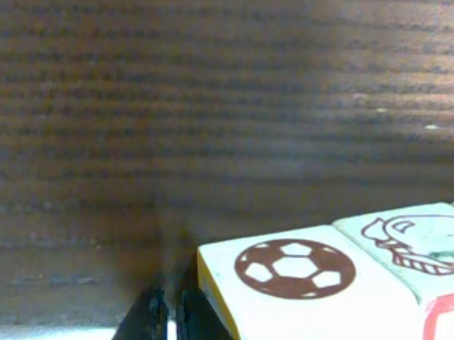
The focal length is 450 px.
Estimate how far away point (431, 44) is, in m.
0.092
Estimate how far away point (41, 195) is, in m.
0.085
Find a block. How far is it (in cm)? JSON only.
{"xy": [317, 310], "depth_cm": 7.4}
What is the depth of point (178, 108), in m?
0.086
